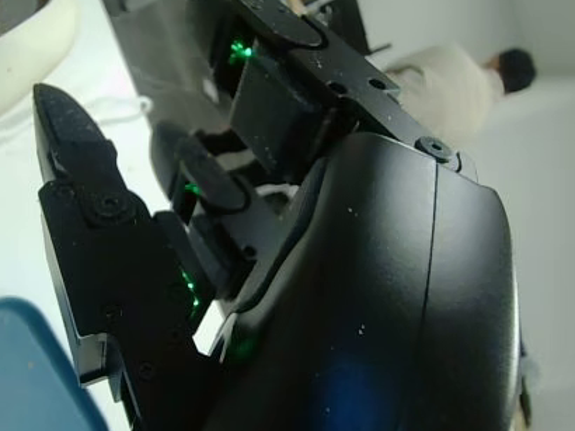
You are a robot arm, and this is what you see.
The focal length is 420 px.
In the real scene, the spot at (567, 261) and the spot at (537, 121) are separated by one hundred seventeen centimetres, point to point.
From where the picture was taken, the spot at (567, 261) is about three hundred eighty-four centimetres away.
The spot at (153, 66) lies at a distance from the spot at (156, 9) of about thirty-eight centimetres.
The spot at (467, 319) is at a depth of six centimetres.
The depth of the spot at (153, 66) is two hundred forty-eight centimetres.
